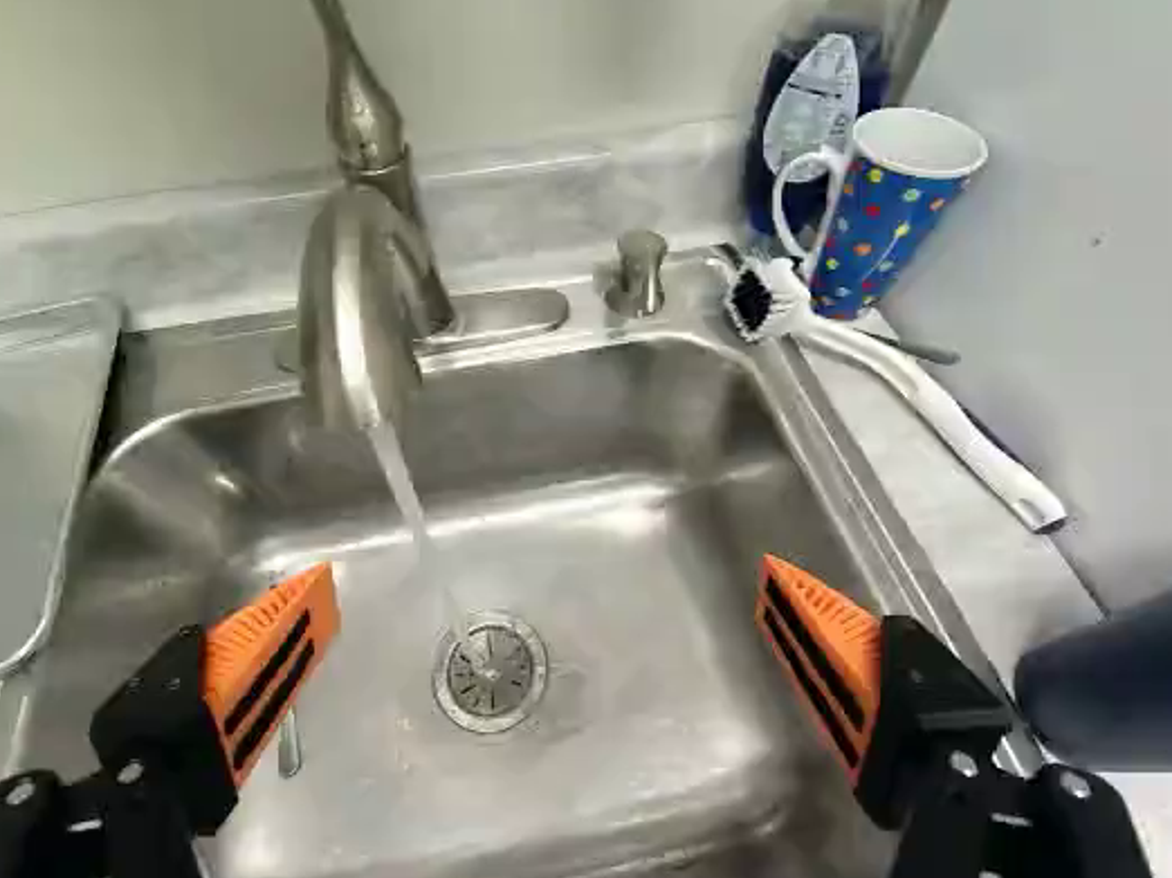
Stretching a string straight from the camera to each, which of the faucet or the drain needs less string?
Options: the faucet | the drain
the faucet

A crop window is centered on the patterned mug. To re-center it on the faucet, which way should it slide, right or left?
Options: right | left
left

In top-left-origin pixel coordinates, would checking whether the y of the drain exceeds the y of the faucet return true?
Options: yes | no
yes

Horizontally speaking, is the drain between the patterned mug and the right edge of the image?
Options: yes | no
no

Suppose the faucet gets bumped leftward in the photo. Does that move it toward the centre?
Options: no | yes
no

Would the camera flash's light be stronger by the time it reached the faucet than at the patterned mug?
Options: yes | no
yes

